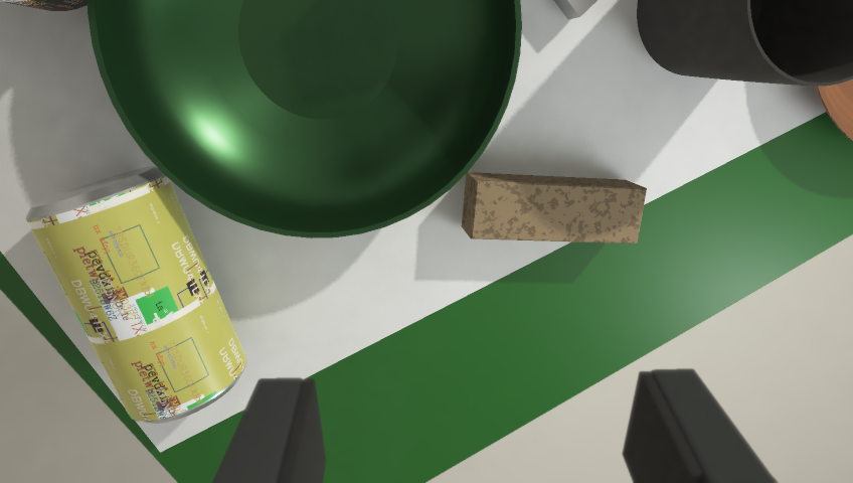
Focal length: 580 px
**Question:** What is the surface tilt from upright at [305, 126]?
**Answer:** 67°

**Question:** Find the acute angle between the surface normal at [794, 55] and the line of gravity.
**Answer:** 88°

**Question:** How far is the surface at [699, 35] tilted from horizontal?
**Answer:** 89°

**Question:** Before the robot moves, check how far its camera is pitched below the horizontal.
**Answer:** 71°

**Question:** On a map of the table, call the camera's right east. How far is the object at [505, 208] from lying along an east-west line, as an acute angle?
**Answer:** 4°

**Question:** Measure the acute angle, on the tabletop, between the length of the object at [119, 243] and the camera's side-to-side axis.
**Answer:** 74°

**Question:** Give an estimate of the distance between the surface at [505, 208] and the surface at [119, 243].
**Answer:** 19.7 cm

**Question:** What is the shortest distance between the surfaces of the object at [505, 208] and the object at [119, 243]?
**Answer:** 14.2 cm

